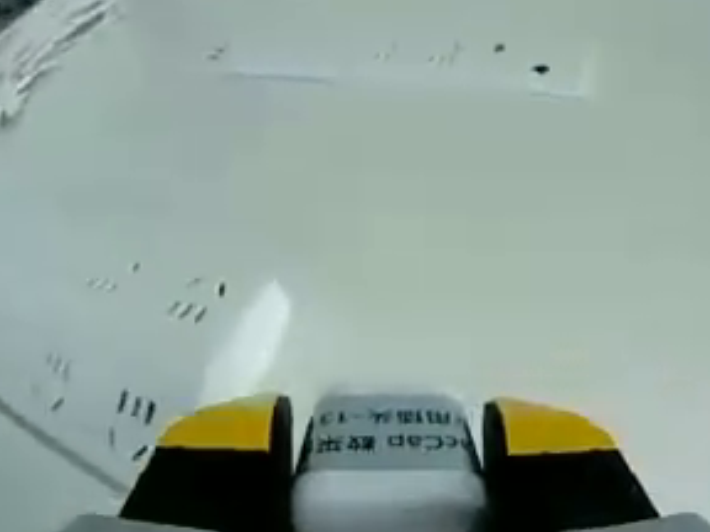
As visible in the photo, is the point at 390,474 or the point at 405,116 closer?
the point at 390,474

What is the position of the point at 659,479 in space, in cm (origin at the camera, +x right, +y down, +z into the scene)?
(9.6, 7.4, 13.9)

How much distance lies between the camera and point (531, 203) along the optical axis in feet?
0.702

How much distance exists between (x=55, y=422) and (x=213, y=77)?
0.803 feet

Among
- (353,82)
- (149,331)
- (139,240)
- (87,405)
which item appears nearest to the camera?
(87,405)

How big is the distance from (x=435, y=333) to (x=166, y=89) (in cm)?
25.9

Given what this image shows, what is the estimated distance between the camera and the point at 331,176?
248mm

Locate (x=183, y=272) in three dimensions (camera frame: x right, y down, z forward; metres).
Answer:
(-0.074, 0.004, 0.219)

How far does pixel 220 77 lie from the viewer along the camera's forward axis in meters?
0.323

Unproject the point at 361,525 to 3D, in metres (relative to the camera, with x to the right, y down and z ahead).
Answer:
(0.000, 0.044, 0.081)

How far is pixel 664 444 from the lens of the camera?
14.5 centimetres

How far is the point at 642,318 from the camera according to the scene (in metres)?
0.172

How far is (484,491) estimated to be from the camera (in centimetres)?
8.4

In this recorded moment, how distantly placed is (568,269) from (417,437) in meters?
0.125

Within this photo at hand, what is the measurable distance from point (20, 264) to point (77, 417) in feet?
0.309

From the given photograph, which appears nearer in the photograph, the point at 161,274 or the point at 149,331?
the point at 149,331

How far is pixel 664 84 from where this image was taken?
0.240 metres

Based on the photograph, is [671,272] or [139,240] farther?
[139,240]

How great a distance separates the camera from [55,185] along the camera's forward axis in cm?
29.1

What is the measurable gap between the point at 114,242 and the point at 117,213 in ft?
0.097

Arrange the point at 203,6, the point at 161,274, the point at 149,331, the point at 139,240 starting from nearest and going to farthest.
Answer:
the point at 149,331 → the point at 161,274 → the point at 139,240 → the point at 203,6

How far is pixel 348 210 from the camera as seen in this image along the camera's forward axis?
23.2cm

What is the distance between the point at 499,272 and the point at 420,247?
34 mm
